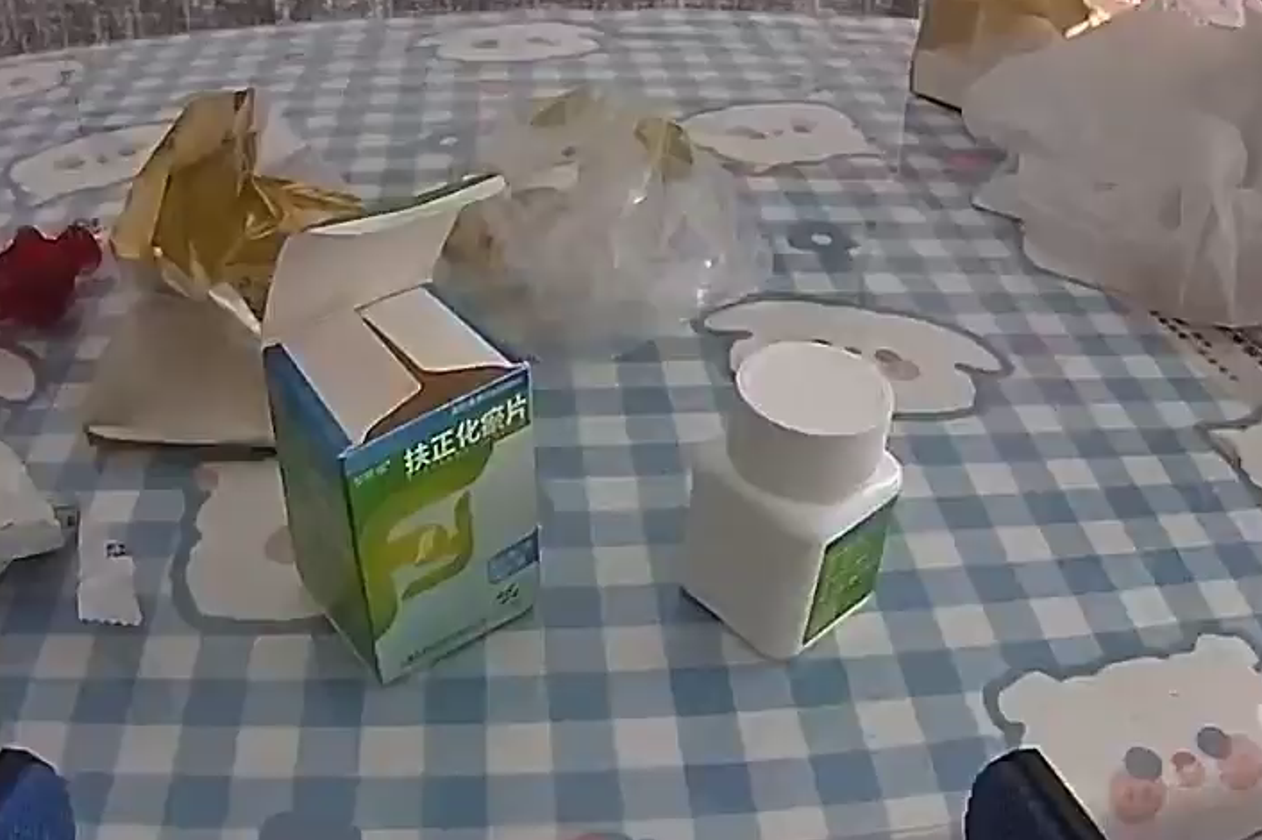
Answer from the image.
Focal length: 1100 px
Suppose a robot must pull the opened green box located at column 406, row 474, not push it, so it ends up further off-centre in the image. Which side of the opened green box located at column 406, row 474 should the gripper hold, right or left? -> left
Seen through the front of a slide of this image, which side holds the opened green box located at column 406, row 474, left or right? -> left
